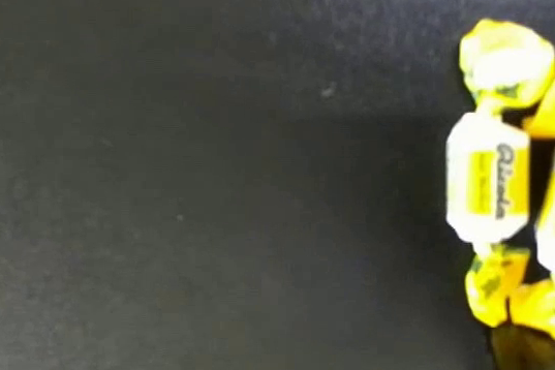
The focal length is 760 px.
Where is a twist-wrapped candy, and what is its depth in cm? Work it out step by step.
Position in the image: (507, 57)
Endpoints: (473, 313), (512, 24)
Size in the image = √((512 − 473)² + (313 − 24)²) = 292 px
Physical size ≈ 5.9 cm
Depth = focal length × physical size ÷ size in the image = 760 × 5.9 ÷ 292 = 15.4 cm
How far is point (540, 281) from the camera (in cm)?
16.5
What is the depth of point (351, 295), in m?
0.170
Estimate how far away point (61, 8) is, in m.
0.149
